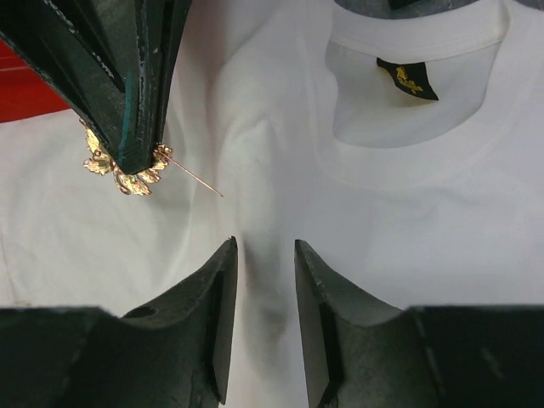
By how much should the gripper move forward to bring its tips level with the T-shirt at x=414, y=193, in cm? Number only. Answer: 6.9
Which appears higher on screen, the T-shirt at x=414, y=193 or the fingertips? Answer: the T-shirt at x=414, y=193
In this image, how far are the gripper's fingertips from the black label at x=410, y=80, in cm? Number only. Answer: 16.1
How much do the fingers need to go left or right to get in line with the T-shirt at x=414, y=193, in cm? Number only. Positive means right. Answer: 9.9
